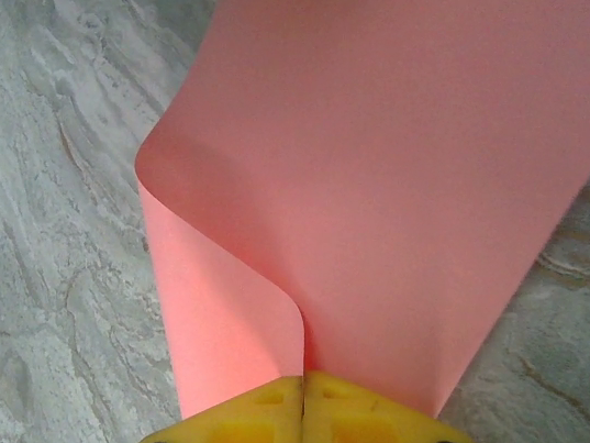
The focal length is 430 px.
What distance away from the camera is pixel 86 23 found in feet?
0.500

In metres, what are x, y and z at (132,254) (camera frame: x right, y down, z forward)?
(-0.052, 0.011, 0.138)

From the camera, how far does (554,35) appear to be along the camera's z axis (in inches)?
2.80

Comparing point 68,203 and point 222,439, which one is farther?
point 68,203

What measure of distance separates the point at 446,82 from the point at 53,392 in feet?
0.579

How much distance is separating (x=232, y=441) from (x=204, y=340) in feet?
0.156

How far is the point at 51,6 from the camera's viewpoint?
16.6cm

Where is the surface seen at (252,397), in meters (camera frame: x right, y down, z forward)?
(-0.008, 0.033, 0.079)

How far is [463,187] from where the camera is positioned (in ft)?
0.261

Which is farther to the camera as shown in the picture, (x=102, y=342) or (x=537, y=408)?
(x=102, y=342)

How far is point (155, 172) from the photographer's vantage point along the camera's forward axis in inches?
5.09

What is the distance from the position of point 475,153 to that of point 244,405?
62 millimetres

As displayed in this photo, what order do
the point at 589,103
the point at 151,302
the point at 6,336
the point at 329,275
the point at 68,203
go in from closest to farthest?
the point at 589,103 → the point at 329,275 → the point at 151,302 → the point at 68,203 → the point at 6,336

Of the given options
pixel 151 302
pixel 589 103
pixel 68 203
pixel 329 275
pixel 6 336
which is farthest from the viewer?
pixel 6 336

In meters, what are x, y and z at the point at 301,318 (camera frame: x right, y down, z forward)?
(0.002, 0.023, 0.099)

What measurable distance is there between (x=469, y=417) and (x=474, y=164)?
48mm

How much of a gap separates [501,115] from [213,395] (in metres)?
0.096

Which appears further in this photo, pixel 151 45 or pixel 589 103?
pixel 151 45

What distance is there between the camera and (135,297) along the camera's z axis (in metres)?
0.137

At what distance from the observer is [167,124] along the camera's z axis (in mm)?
127

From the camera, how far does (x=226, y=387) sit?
0.112 meters

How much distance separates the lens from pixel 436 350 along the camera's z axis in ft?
0.271

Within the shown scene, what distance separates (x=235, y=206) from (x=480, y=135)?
0.060 metres
